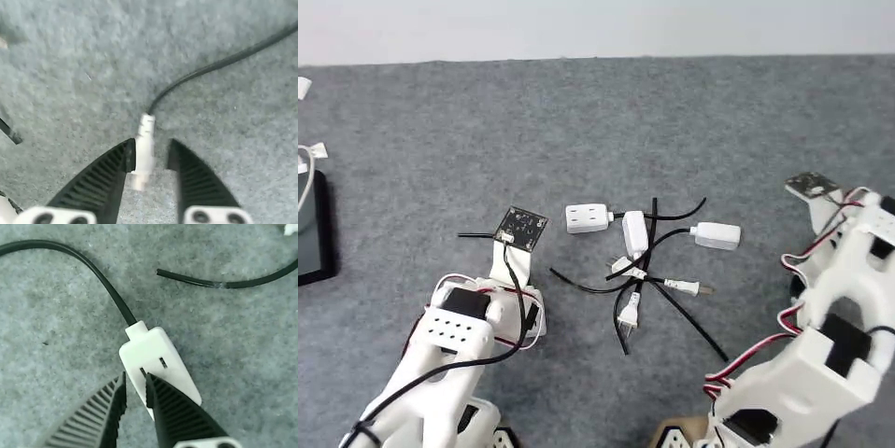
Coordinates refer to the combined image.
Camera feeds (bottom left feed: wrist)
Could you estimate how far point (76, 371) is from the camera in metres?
0.139

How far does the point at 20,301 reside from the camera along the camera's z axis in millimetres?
134

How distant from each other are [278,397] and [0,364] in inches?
6.62

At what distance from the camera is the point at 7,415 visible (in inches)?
5.53

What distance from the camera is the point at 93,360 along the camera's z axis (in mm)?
138

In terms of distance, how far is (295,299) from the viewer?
0.452ft

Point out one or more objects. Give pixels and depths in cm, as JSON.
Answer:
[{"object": "white outlet socket", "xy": [160, 367], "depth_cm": 12.8}]

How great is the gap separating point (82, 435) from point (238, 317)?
105mm

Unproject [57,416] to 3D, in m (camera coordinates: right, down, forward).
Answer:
(-0.055, 0.048, 0.141)

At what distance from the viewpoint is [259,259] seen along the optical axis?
0.135m

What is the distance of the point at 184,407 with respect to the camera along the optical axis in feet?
0.312

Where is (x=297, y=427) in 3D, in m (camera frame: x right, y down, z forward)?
(0.094, 0.058, 0.147)

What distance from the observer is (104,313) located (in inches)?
5.34

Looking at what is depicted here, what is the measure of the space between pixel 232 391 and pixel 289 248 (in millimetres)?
89

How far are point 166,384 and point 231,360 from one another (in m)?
0.051
